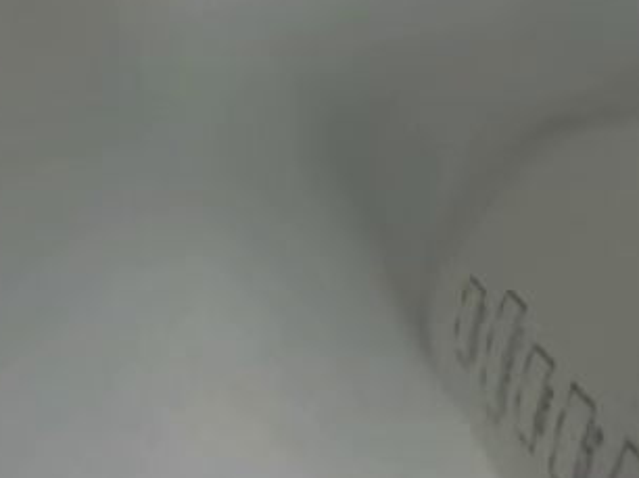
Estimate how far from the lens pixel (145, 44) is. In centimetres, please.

19.6

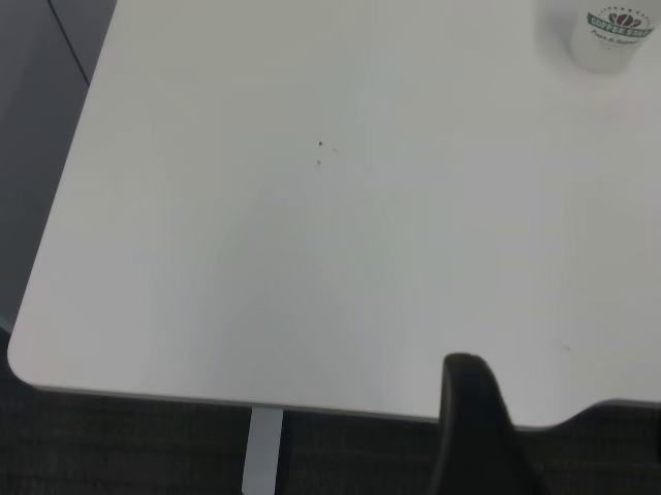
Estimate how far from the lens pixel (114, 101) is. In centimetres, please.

58.3

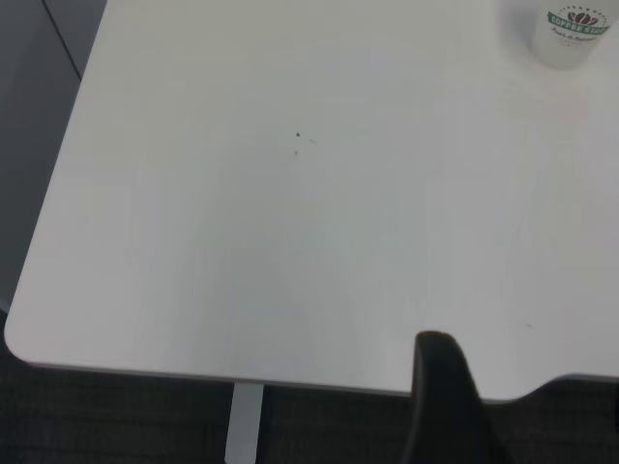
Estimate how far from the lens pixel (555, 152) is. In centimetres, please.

55.6

